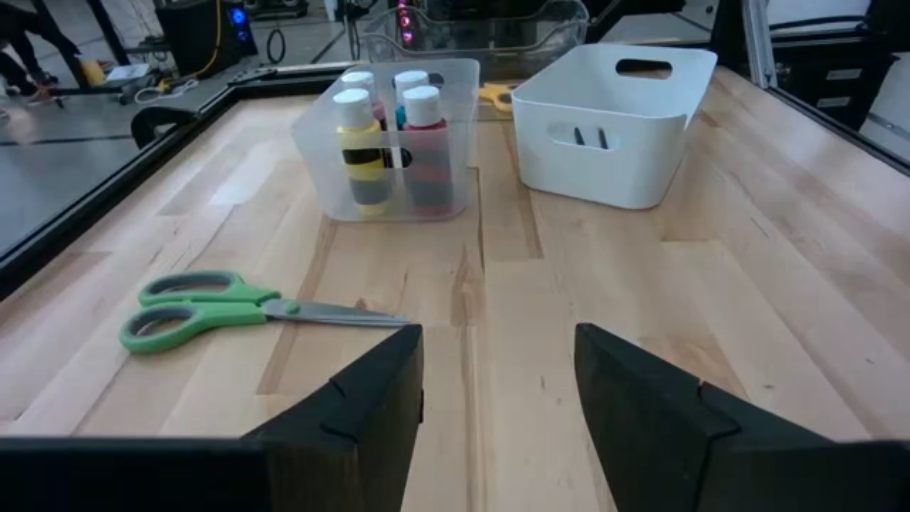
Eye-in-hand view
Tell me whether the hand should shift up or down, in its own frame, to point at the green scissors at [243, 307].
down

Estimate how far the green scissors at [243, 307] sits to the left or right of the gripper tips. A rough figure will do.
left: 6 in

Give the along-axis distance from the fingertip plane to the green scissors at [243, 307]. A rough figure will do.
7 in

